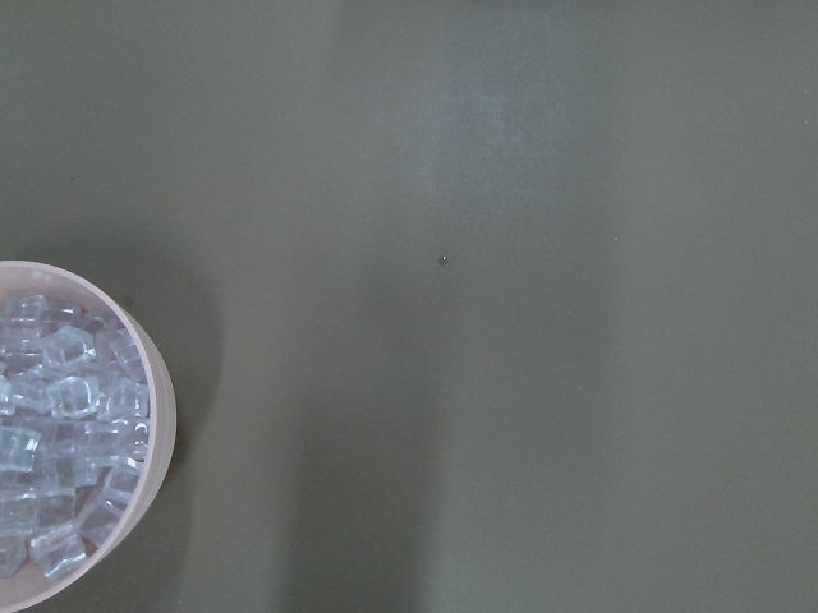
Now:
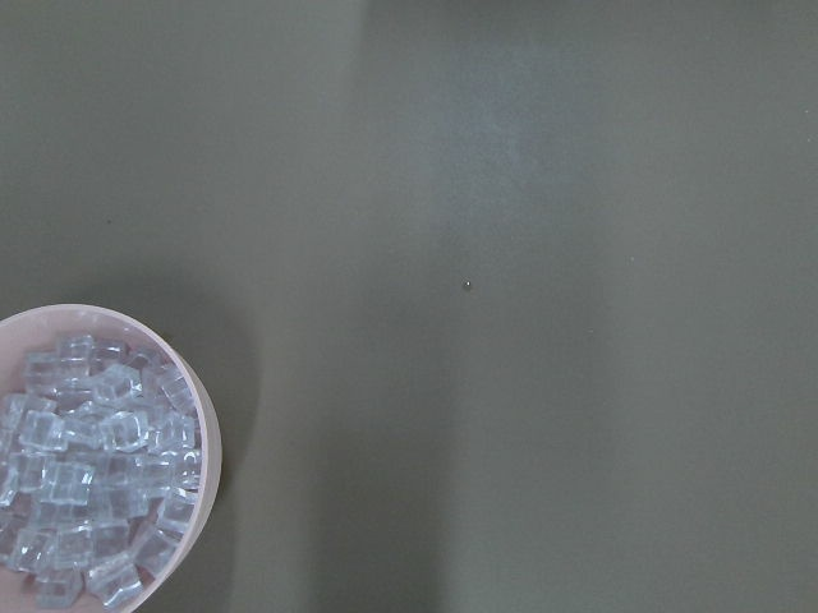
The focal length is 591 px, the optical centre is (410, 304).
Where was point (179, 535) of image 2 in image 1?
[125, 507]
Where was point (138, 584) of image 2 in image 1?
[83, 555]
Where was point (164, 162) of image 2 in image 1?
[132, 118]
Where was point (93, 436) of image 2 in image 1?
[41, 400]
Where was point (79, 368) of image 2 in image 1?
[31, 329]
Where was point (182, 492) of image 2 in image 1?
[131, 462]
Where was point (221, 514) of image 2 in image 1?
[177, 486]
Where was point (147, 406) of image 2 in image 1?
[99, 372]
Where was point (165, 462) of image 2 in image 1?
[115, 431]
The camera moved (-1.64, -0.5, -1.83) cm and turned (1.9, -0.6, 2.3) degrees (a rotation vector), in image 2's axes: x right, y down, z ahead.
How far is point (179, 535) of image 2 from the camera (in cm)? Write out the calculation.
In image 1: (125, 507)
Lens distortion: small
Without the rotation = (125, 507) rotated by (-1.9, 0.6, -2.3) degrees = (138, 539)
Parallax in x = 138 - 179 = -41 px
Pixels from centre = 138 - 410 = -272 px
Depth = (focal length × move right - pixels from centre × move ahead) / parallax = (591 × (-1.64) - (-272) × (-1.83)) / (-41) = (-969.24 - 497.76) / (-41) = -1467 / (-41) = 35.8 cm
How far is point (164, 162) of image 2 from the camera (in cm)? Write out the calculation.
In image 1: (132, 118)
Lens distortion: small
Without the rotation = (132, 118) rotated by (-1.9, 0.6, -2.3) degrees = (135, 151)
Parallax in x = 135 - 164 = -29 px
Pixels from centre = 135 - 410 = -275 px
Depth = (focal length × move right - pixels from centre × move ahead) / parallax = (591 × (-1.64) - (-275) × (-1.83)) / (-29) = (-969.24 - 503.25) / (-29) = -1472.49 / (-29) = 50.8 cm
